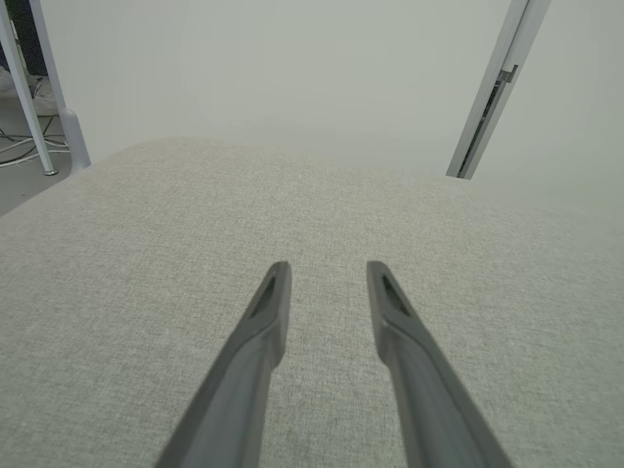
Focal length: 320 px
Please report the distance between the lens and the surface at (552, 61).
Approximately 59.9 cm.

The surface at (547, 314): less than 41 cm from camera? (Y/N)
Y.

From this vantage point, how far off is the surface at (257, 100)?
Approximately 73.9 cm.

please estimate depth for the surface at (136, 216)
Approximately 28.1 cm.

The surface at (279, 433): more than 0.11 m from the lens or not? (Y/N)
Y.

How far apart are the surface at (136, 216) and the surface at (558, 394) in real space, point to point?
Approximately 32.8 cm.

